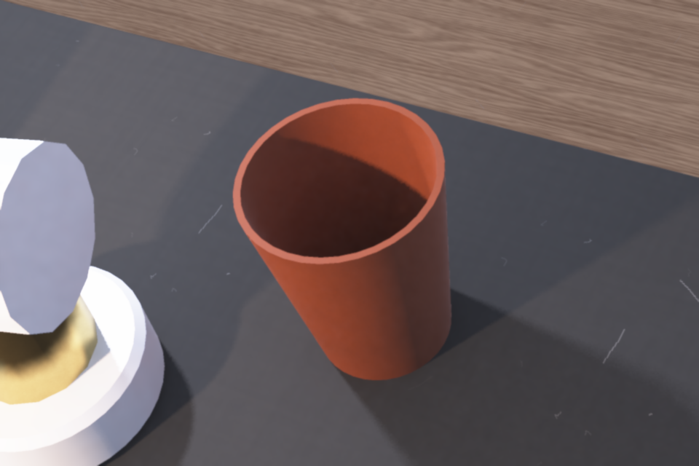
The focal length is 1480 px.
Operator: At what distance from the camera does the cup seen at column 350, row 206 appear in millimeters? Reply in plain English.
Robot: In camera coordinates, the cup seen at column 350, row 206 has a depth of 650 millimeters.
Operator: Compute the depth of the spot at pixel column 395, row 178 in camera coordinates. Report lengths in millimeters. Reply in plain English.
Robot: The distance from the camera to the spot at pixel column 395, row 178 comes out to 633 millimeters.
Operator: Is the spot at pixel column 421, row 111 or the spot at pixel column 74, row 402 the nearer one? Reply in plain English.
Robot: Comparing the spot at pixel column 421, row 111 and the spot at pixel column 74, row 402, the smaller distance from the camera belongs to the spot at pixel column 74, row 402.
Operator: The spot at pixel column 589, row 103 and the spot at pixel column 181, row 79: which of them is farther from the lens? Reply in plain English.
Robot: Of the pair the spot at pixel column 589, row 103 and the spot at pixel column 181, row 79, the one farther out is the spot at pixel column 589, row 103.
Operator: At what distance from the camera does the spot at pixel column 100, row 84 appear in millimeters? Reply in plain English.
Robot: From the viewpoint of this photo, the spot at pixel column 100, row 84 is 803 millimeters away.
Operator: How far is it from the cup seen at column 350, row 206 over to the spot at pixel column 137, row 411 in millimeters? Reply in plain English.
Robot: The distance of the cup seen at column 350, row 206 from the spot at pixel column 137, row 411 is about 129 millimeters.
